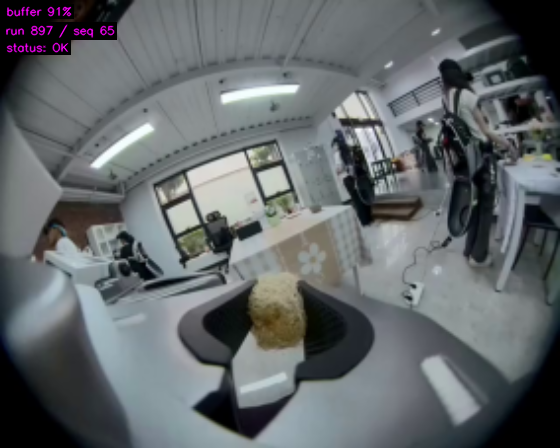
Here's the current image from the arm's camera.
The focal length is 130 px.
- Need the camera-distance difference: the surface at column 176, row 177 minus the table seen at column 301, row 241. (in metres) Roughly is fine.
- 2.2 m
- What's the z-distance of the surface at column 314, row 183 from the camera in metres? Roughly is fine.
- 3.0 m
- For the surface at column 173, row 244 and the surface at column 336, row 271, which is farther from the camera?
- the surface at column 173, row 244
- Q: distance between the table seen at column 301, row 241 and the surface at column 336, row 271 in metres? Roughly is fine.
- 0.3 m
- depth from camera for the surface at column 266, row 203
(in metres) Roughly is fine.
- 3.5 m
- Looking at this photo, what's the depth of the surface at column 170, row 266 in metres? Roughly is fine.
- 2.6 m
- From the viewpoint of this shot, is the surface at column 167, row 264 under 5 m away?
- yes
